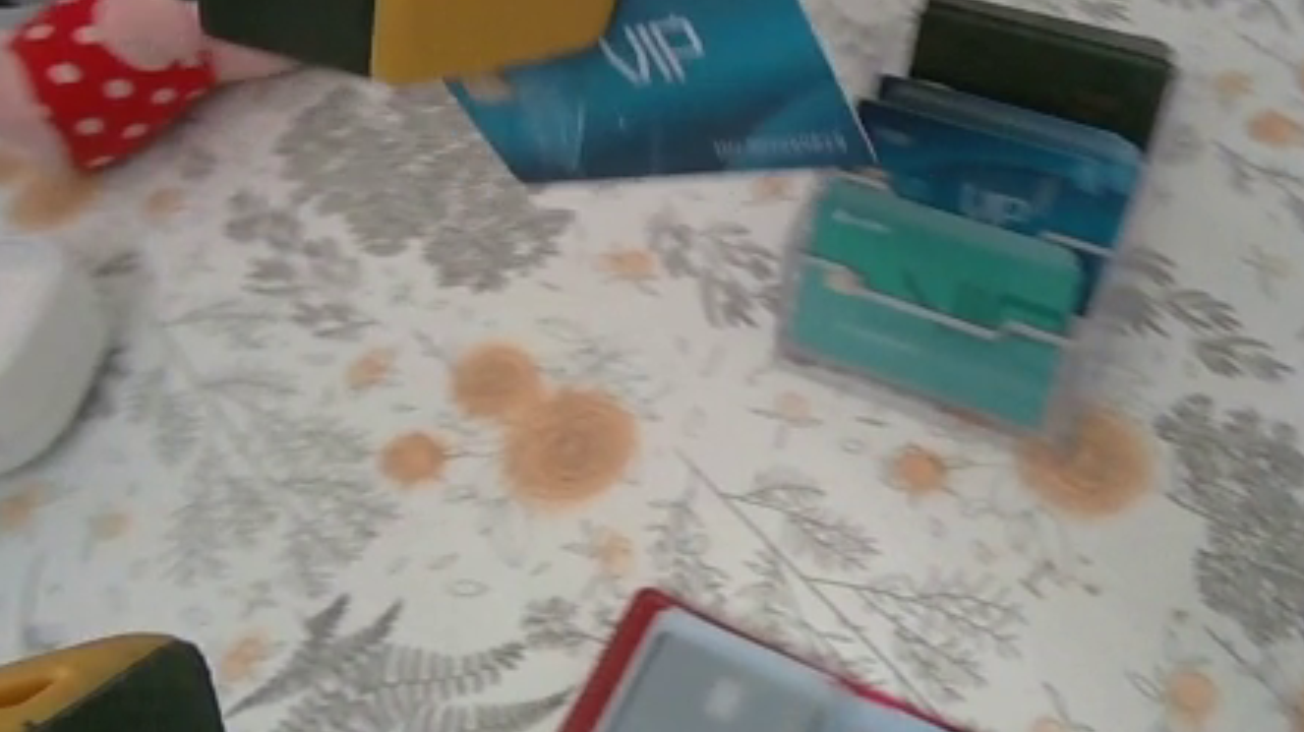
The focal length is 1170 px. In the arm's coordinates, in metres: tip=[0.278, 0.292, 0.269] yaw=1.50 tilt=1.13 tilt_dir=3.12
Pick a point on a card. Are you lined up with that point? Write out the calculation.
Card: pixel (706, 78)
Where the gripper would land if it went straight down: below the picture
Gap right in the picture ≈ -0.020 m
Gap up in the picture ≈ 0.121 m
Picture right, in the arm's axes = (cos(yaw), sin(yaw)) = (cos(1.50), sin(1.50)) = (0.071, 0.997)
Picture up, in the arm's axes = (-sin(yaw), cos(yaw)) = (-0.997, 0.071)
Move = gap right × picture right + gap up × picture up = -0.020 × (0.071, 0.997) + 0.121 × (-0.997, 0.071) = (-0.122, -0.011) m
Target = tip + move = (0.278, 0.292) + (-0.122, -0.011) = (0.156, 0.281) m
Distance to move = √((-0.122)² + (-0.011)²) = 0.122 m
Lined up (within 0.02 m)? 0.122 ≥ 0.02, so no
